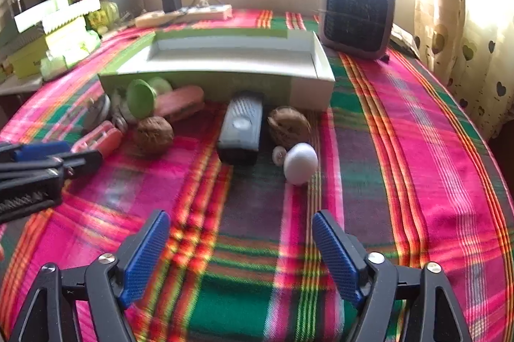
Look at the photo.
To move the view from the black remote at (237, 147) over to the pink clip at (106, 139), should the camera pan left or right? left
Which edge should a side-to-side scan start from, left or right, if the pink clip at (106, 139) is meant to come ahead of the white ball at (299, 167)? left
